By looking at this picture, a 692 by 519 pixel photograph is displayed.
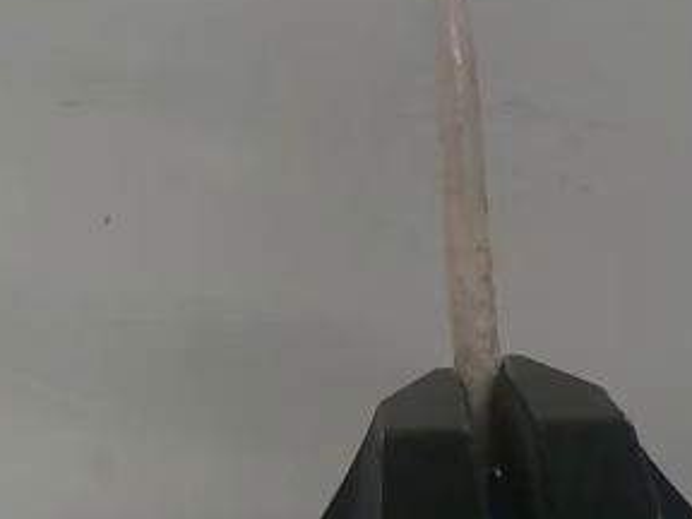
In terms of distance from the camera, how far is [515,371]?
0.288 feet

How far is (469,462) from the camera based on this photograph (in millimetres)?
70

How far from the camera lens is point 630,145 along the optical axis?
0.618ft

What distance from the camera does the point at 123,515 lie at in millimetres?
145

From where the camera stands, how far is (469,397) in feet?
0.297

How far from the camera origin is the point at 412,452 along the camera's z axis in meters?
0.072

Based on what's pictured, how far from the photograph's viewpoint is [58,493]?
0.149m
